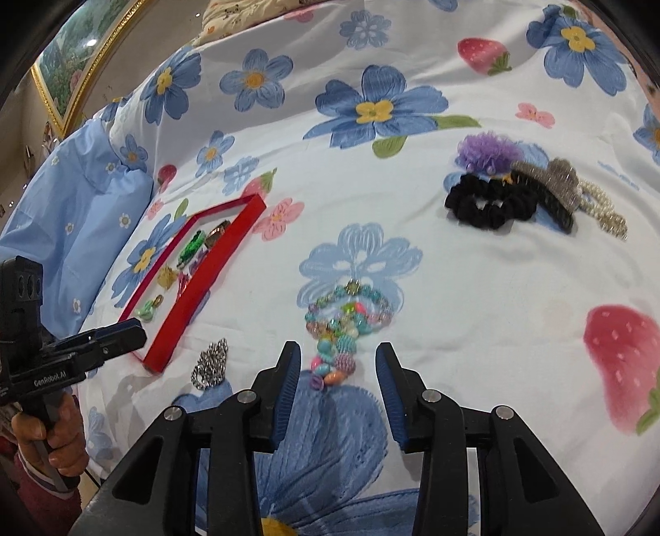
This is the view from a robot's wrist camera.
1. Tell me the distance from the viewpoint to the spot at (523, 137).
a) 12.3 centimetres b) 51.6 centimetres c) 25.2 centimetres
c) 25.2 centimetres
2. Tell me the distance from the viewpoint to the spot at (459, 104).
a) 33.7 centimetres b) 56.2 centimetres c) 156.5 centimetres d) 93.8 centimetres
a) 33.7 centimetres
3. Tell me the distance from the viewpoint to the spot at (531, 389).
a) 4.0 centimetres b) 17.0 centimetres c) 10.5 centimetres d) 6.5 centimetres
c) 10.5 centimetres
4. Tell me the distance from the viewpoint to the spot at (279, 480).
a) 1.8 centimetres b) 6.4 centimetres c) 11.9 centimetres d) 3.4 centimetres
c) 11.9 centimetres
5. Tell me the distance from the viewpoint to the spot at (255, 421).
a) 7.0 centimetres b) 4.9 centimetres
a) 7.0 centimetres
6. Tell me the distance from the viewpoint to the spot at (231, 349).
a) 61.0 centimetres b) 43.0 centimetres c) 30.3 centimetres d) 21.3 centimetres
d) 21.3 centimetres
